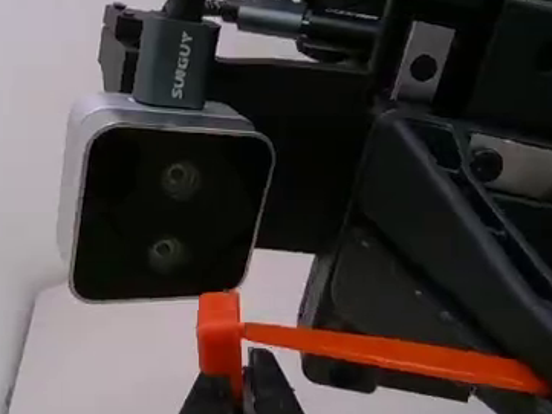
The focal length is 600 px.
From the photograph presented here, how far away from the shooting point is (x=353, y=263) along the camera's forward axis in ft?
0.43

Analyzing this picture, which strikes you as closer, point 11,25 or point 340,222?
point 340,222

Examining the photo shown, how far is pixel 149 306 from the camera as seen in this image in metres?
0.83

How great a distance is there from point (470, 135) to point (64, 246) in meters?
0.09

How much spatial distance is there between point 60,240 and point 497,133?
9.6 cm

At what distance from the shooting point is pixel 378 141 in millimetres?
123

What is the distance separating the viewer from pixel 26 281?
96.7 cm

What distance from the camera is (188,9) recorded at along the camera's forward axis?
12.4 cm

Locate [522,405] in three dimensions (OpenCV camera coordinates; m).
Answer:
(0.035, 0.028, 0.088)

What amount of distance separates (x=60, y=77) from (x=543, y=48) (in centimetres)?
82.0

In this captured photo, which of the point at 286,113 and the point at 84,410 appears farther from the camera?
the point at 84,410

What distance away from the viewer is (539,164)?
12.4cm

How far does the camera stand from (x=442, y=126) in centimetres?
12.1

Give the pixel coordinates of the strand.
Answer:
(392, 358)

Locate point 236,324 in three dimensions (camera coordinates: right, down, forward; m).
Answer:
(-0.005, 0.016, 0.081)

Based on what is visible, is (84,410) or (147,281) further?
(84,410)

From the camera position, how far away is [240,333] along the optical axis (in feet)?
0.27

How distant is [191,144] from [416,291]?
0.175 ft
